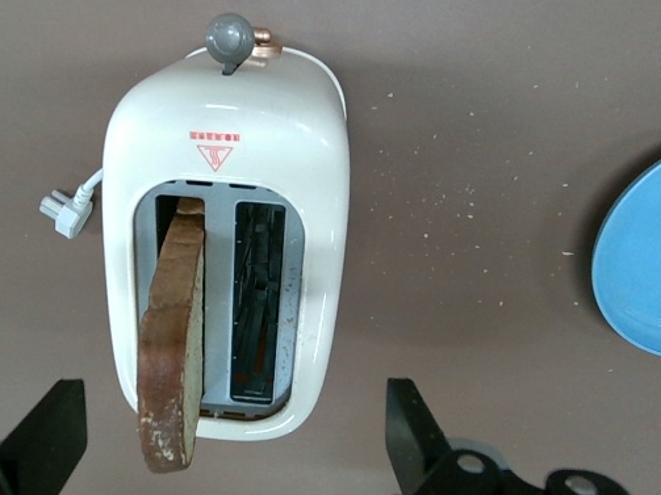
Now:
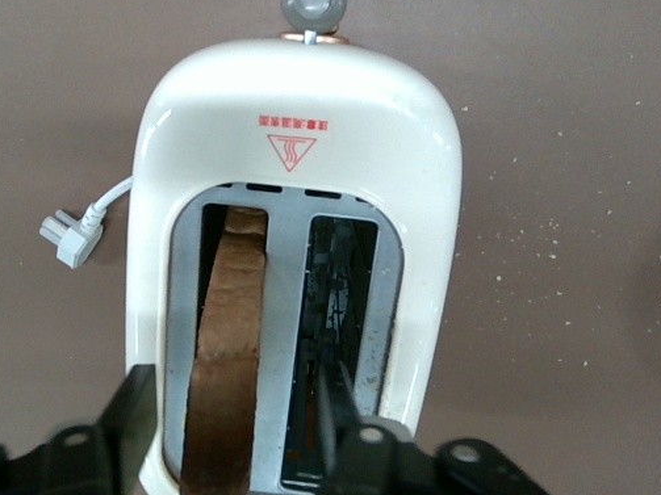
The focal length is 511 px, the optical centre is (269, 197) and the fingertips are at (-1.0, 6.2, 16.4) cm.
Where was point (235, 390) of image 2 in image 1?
[171, 328]
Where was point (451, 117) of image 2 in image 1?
[338, 124]
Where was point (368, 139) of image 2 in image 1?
[271, 147]
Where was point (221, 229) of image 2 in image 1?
[173, 211]
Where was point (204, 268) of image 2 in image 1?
[160, 242]
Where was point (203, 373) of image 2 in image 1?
[149, 317]
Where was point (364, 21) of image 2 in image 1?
[301, 23]
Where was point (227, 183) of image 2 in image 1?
[172, 180]
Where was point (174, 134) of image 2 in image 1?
[128, 147]
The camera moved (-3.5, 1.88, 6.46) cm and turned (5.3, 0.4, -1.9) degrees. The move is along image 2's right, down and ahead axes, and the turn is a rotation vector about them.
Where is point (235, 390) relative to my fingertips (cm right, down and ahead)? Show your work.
In image 1: (171, 328)
Lens distortion: small
Without the rotation = (171, 328) rotated by (-5.3, -0.4, 1.9) degrees = (159, 376)
Parallax in x = 159 - 235 = -76 px
Pixels from centre = 159 - 269 = -110 px
Depth = (focal length * move right - pixels from centre * move ahead) / parallax = (511 * (-3.5) - (-110) * 6.46) / (-76) = (-1788.5 - (-710.6)) / (-76) = -1077.9 / (-76) = 14.2 cm
Right of the camera = (x - centre x) * depth / focal length = (235 - 269) * 14.2 / 511 = -0.9 cm
Down from the camera = (y - centre y) * depth / focal length = (390 - 197) * 14.2 / 511 = 5.4 cm
Offset = (right, down, depth) - fingertips = (-0.9, 5.4, 14.2) - (-1.0, 6.2, 16.4) = (0.1, -0.8, -2.2) cm
Between the fingers? maybe
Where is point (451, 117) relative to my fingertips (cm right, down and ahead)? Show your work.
In image 1: (338, 124)
Lens distortion: small
Without the rotation = (338, 124) rotated by (-5.3, -0.4, 1.9) degrees = (335, 174)
Parallax in x = 335 - 451 = -116 px
Pixels from centre = 335 - 269 = 66 px
Depth = (focal length * move right - pixels from centre * move ahead) / parallax = (511 * (-3.5) - 66 * 6.46) / (-116) = (-1788.5 - 426.36) / (-116) = -2214.86 / (-116) = 19.1 cm
Right of the camera = (x - centre x) * depth / focal length = (451 - 269) * 19.1 / 511 = 6.8 cm
Down from the camera = (y - centre y) * depth / focal length = (117 - 197) * 19.1 / 511 = -3.0 cm
Offset = (right, down, depth) - fingertips = (6.8, -3.0, 19.1) - (-1.0, 6.2, 16.4) = (7.8, -9.2, 2.7) cm
Between the fingers? no
